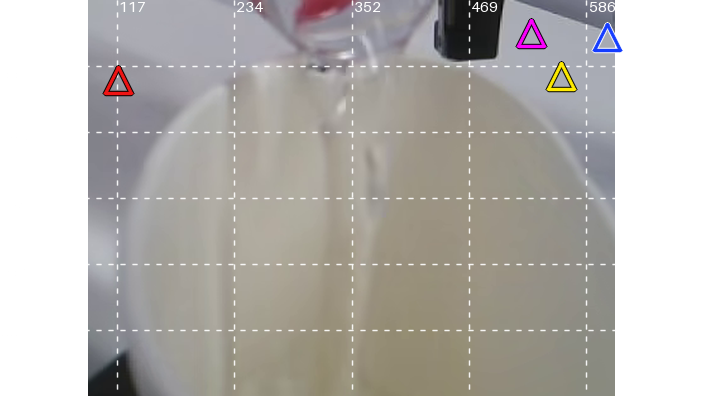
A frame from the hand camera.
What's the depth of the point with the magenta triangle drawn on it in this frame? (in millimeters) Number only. 539
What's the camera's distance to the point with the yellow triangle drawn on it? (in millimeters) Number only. 474
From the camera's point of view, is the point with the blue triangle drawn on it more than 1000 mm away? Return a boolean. False
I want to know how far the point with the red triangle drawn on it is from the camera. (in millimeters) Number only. 334
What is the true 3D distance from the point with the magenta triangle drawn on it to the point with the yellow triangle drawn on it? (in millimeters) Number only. 83
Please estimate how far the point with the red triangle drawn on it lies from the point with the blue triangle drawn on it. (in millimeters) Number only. 446
